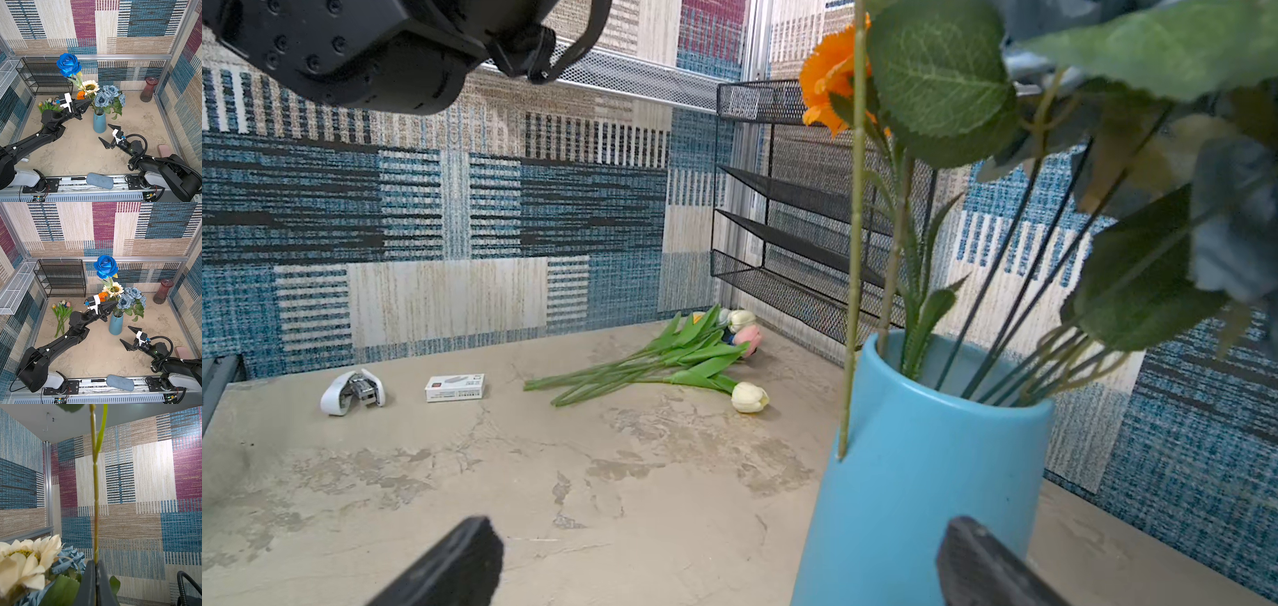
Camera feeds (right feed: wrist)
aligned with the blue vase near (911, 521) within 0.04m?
Nope
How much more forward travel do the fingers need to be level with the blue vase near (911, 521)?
Approx. 2in
